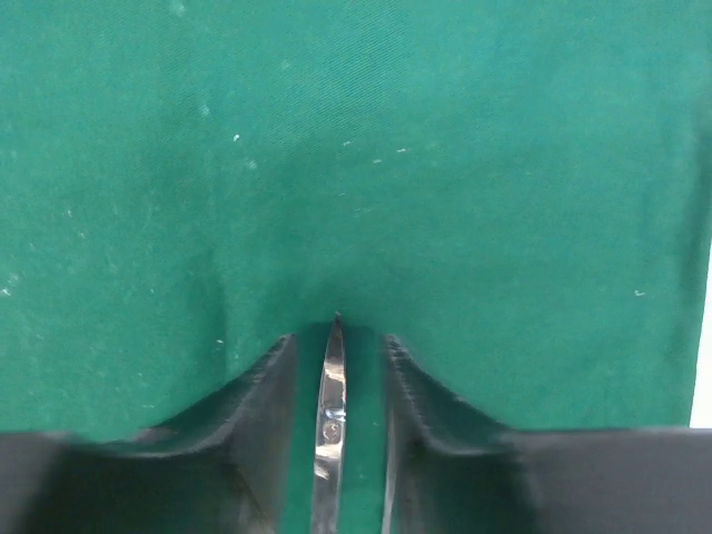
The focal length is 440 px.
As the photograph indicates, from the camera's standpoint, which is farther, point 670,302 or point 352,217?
point 670,302

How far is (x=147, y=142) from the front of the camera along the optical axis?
137 millimetres

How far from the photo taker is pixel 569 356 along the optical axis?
172 mm

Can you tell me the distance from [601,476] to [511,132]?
0.139 metres

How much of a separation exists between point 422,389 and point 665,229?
5.16 inches

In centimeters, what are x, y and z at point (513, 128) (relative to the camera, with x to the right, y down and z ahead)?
(5.2, -5.0, 15.0)

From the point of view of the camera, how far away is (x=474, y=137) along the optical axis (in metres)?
0.150

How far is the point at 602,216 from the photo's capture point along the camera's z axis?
16.1 cm

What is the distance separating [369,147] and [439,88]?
0.100 ft

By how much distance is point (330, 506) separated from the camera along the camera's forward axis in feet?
0.567

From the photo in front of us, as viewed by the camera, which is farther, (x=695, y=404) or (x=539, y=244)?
(x=695, y=404)

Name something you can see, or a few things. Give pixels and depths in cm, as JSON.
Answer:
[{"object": "silver scissors", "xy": [330, 412], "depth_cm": 16.4}]

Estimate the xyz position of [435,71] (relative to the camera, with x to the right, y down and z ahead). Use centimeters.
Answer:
(2.4, -6.6, 14.3)

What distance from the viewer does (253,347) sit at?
6.16 inches

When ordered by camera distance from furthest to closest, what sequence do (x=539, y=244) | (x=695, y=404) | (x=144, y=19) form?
(x=695, y=404) > (x=539, y=244) > (x=144, y=19)

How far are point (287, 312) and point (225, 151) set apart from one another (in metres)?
0.058

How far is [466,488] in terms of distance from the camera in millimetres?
32

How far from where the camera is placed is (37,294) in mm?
144
